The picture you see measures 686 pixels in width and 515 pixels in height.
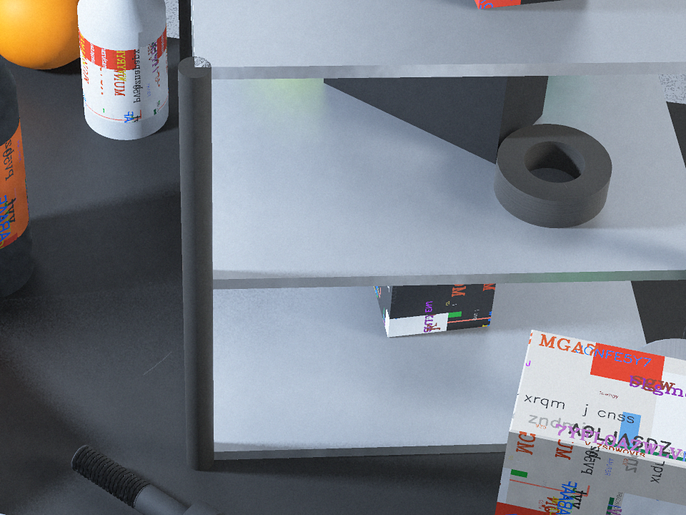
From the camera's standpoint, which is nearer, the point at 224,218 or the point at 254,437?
the point at 224,218

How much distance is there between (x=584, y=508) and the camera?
796 millimetres

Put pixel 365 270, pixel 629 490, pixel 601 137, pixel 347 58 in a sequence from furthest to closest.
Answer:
pixel 601 137 > pixel 365 270 > pixel 347 58 > pixel 629 490

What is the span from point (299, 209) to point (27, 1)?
12.95 inches

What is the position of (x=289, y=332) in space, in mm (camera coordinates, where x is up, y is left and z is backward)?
(-43, 31, -1084)

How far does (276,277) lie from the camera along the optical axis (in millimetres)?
926

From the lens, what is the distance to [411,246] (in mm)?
946

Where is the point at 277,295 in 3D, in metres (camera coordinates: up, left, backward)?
(-0.022, 0.039, -1.104)

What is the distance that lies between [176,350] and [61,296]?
8.1 cm

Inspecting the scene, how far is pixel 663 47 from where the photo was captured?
2.793 feet

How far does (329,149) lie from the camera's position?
994mm

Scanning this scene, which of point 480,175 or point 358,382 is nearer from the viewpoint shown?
point 480,175

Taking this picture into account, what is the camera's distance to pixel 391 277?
93.1cm

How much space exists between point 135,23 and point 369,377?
0.27 metres

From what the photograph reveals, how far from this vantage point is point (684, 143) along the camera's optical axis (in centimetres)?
122.8

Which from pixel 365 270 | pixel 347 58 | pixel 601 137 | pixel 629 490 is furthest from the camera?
pixel 601 137

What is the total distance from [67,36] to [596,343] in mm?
527

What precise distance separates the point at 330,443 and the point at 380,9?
0.899ft

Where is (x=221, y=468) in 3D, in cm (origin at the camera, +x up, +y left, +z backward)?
(-11.5, 6.6, -102.1)

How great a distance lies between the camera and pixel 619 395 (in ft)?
2.59

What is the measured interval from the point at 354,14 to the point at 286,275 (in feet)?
0.47

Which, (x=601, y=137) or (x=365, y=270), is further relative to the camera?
(x=601, y=137)

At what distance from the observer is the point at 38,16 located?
1199 mm
